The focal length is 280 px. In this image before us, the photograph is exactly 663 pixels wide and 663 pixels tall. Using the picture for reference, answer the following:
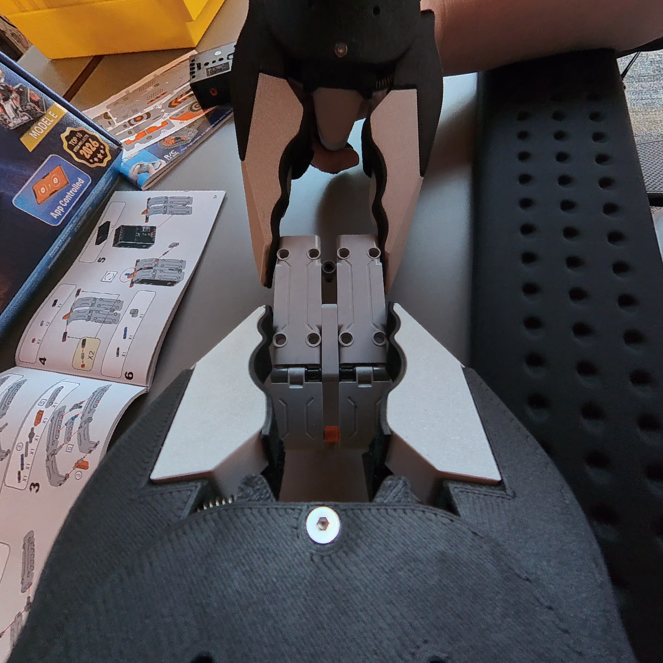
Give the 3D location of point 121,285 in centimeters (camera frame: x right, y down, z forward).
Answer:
(-17.3, -3.8, 23.0)

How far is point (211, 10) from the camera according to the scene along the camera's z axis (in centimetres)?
37.4

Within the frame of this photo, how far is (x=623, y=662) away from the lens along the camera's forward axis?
39 millimetres

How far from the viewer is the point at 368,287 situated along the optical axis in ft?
0.470

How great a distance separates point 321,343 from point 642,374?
158 millimetres

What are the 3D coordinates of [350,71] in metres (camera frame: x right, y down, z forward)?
(0.009, -0.128, 0.138)

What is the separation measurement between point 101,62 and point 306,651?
0.638 metres

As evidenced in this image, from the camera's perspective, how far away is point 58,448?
0.173 m

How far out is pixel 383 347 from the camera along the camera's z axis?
132 millimetres

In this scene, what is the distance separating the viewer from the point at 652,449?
0.408 ft

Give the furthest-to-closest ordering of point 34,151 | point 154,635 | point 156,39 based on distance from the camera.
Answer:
point 156,39
point 34,151
point 154,635

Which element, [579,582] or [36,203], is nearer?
[579,582]

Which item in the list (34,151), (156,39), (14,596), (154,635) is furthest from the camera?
(156,39)

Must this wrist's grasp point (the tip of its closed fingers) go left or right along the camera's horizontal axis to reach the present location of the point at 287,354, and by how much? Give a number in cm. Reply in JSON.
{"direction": "left", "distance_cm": 2.0}

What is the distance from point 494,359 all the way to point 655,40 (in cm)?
29.9

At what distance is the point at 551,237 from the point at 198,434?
211mm

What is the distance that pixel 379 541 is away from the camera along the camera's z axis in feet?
0.157

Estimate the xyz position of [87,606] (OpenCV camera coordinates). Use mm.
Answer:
(-37, 41, 42)

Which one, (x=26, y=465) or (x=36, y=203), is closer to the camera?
(x=26, y=465)

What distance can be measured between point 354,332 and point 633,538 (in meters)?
0.143

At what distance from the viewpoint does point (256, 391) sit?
8.3 cm

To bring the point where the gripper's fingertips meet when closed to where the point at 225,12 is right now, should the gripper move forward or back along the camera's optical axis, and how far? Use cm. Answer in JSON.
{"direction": "forward", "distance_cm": 23.4}

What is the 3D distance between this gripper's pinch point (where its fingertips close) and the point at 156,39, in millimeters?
481

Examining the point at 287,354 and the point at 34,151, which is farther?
the point at 34,151

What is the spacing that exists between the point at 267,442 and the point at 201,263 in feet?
0.666

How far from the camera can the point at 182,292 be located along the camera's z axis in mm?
219

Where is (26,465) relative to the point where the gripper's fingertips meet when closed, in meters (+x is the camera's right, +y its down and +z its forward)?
(-0.191, 0.099, 0.022)
